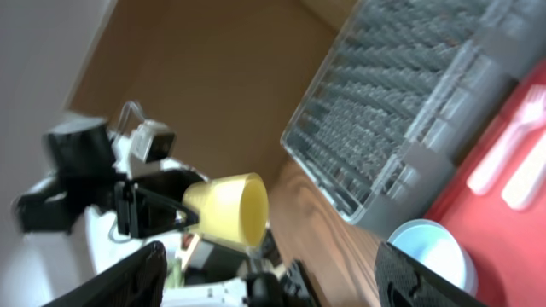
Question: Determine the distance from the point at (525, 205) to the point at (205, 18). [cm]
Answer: About 90.8 centimeters

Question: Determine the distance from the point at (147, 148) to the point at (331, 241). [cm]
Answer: About 46.0 centimeters

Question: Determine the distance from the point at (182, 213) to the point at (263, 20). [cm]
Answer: About 77.7 centimeters

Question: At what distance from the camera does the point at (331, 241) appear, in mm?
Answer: About 623 millimeters

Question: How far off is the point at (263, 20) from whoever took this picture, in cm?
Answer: About 91.6 centimeters

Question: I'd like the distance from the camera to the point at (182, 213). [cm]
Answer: About 34.0 centimeters

